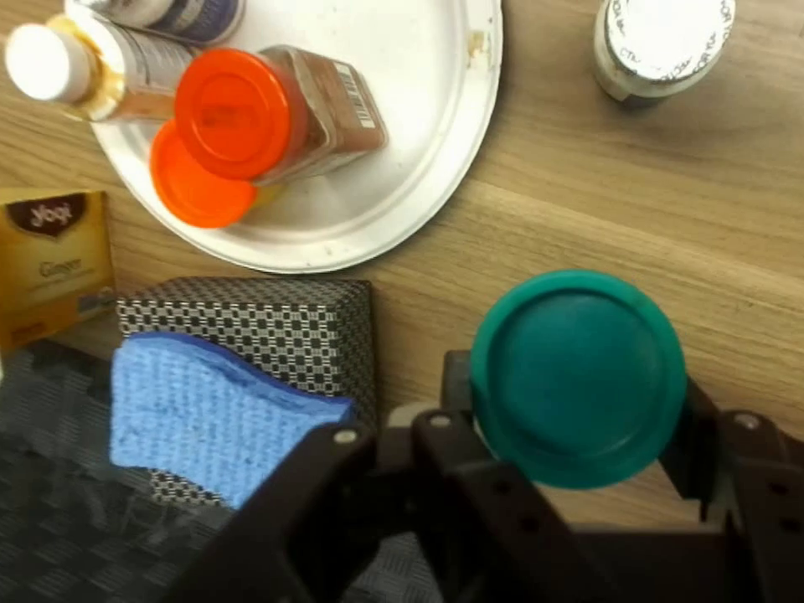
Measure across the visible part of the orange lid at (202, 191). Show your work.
Real span ≈ 4.9 cm
Endpoints: (150, 150), (238, 220)
Span in pixels = √((238 − 150)² + (220 − 150)²) = 112 px
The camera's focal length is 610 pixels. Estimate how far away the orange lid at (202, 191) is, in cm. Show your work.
Distance = focal length × real span / span in pixels = 610 × 4.9 / 112 = 26.7 cm
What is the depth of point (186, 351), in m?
0.277
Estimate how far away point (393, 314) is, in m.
0.337
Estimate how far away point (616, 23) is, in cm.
20.2
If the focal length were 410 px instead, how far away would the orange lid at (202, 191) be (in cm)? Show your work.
Distance = focal length × real span / span in pixels = 410 × 4.9 / 112 = 17.9 cm
